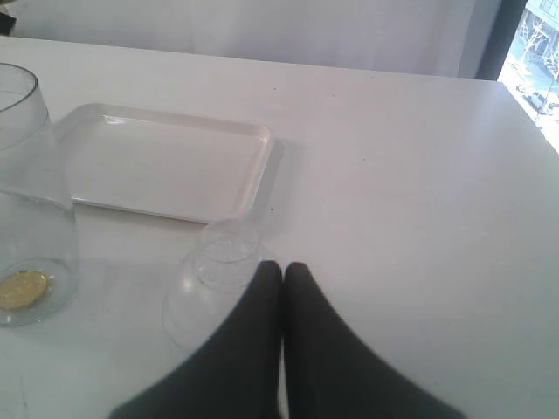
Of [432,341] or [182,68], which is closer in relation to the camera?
[432,341]

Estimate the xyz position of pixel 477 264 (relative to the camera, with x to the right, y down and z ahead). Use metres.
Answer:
(0.168, 0.061, 0.365)

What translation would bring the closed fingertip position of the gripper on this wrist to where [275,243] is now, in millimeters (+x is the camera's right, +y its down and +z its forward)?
(-4, 11, 253)

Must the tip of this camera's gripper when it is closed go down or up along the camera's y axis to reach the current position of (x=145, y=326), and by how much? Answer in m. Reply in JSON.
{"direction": "down", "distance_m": 0.060}

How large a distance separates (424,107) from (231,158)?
0.986 ft

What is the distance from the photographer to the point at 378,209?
41.8cm

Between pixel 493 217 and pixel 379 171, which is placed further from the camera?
pixel 379 171

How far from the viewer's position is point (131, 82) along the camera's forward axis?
0.629 m

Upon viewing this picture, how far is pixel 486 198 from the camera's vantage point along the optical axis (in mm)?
441

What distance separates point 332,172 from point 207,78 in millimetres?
291

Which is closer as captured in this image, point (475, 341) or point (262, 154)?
point (475, 341)

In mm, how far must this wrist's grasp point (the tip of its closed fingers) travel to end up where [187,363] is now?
53

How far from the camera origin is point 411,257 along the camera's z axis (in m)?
0.368

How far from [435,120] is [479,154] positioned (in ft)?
0.290

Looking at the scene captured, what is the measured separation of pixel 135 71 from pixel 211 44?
158 mm

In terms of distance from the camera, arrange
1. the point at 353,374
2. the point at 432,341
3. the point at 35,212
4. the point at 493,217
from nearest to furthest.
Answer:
the point at 353,374
the point at 35,212
the point at 432,341
the point at 493,217

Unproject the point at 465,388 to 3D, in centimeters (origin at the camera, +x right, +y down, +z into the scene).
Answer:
(11.9, 12.5, 27.7)

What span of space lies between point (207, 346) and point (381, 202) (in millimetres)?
369

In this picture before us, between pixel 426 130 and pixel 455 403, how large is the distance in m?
0.362

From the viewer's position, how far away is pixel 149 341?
0.292m

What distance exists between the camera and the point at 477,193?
0.448 meters

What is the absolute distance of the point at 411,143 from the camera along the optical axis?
0.524m

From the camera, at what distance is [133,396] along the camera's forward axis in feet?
0.861

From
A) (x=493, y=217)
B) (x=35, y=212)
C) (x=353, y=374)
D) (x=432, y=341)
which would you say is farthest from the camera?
(x=493, y=217)

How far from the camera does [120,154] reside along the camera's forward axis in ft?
1.543

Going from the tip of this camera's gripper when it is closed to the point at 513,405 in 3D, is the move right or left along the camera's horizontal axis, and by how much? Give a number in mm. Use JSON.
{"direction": "right", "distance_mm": 144}

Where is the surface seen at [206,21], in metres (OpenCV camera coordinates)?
(-0.122, -0.290, 0.735)
